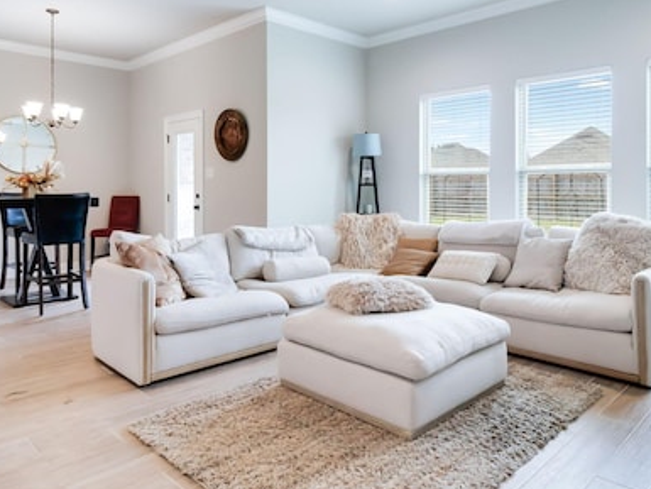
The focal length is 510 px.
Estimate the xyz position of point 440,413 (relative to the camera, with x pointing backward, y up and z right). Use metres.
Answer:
(-2.53, -0.81, 0.56)

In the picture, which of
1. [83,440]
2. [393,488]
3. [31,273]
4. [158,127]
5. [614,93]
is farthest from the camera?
[158,127]

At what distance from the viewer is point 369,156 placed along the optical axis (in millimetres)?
5755

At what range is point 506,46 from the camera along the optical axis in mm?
4861

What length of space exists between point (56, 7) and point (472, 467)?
5466 mm

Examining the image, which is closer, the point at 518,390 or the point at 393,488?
the point at 393,488

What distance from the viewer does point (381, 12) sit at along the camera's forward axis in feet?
16.8

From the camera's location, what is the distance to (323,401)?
2.77m

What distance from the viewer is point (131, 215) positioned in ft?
23.7

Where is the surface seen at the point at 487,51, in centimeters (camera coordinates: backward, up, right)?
(-500, 199, 167)

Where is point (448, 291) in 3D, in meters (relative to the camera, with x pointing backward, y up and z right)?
(-3.90, -0.35, 0.95)

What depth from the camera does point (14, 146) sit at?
641 centimetres

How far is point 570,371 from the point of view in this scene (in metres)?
3.29

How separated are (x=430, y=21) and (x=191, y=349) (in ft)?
14.0

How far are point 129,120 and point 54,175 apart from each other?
246 cm

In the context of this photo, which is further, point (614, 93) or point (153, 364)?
point (614, 93)

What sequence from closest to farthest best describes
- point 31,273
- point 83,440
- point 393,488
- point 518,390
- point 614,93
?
point 393,488
point 83,440
point 518,390
point 614,93
point 31,273

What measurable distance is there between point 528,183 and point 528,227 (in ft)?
3.20

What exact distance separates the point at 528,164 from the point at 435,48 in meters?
1.67

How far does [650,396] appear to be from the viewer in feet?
9.52

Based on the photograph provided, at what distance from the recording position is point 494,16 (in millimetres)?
4893

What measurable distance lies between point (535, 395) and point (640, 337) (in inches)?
28.8

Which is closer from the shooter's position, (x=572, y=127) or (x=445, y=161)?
(x=572, y=127)
